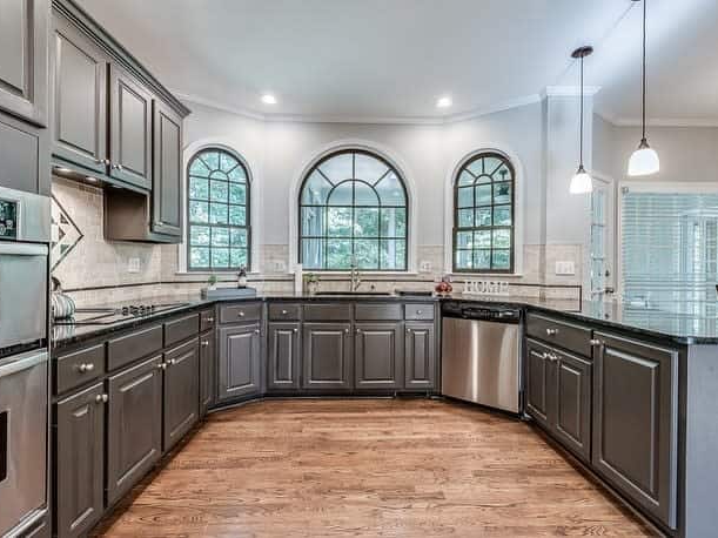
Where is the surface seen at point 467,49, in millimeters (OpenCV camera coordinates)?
(794, -1607, 2994)

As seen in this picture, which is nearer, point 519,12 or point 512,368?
point 519,12

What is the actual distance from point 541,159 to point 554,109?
0.44 meters

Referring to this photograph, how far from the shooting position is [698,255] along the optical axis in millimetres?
4297

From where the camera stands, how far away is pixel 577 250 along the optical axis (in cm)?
368

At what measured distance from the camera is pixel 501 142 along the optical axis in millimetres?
4026

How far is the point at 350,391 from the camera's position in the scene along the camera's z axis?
3731 millimetres

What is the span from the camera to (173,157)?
320 centimetres

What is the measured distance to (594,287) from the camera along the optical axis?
403cm

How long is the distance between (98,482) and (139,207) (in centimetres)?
179

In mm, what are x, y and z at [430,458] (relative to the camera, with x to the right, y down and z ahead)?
(452, 1193, 2573)

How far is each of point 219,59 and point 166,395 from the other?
97.4 inches

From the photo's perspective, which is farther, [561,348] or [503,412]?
[503,412]

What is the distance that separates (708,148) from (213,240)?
17.4ft

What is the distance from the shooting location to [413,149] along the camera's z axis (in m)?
4.39

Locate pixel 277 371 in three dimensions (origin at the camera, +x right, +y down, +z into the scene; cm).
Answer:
(-73, 92, 370)

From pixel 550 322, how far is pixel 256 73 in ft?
9.83

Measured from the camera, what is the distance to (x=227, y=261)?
13.8 feet

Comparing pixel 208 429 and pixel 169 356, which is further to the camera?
pixel 208 429

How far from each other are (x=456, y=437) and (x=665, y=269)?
10.3ft

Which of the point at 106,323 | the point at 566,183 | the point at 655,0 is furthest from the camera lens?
the point at 566,183

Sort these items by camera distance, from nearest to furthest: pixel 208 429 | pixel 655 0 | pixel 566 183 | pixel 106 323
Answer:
pixel 106 323 → pixel 655 0 → pixel 208 429 → pixel 566 183

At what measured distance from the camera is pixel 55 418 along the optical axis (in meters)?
1.55
